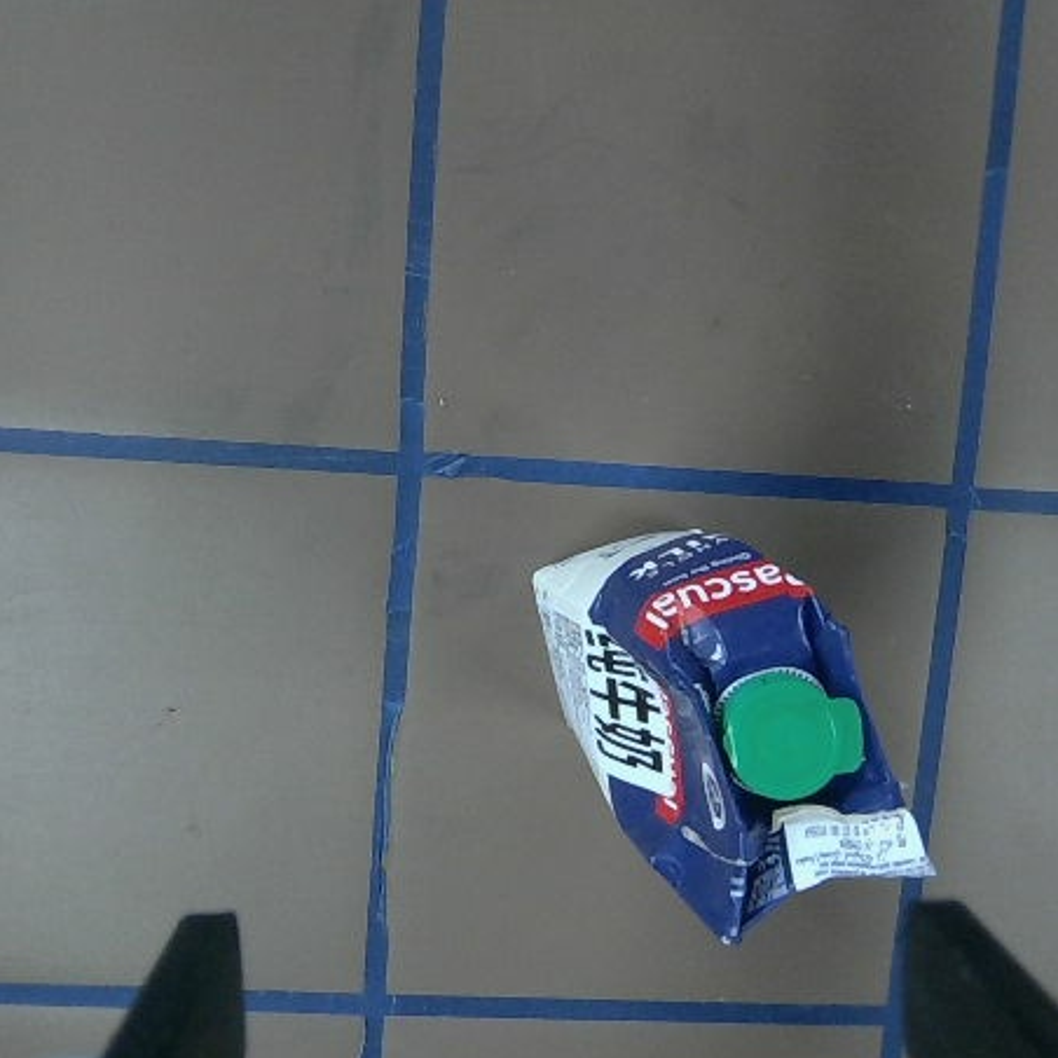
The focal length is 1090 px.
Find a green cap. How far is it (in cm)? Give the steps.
Location: (794, 736)
Edge pixels: (724, 734), (862, 734)
Apparent size = 862 - 724 = 138 px
Real size ≈ 3.5 cm
Distance from the camera = focal length × real size / apparent size = 1090 × 3.5 / 138 = 27.6 cm
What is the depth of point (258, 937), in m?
0.463
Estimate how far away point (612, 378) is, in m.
0.443
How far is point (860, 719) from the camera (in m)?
0.275
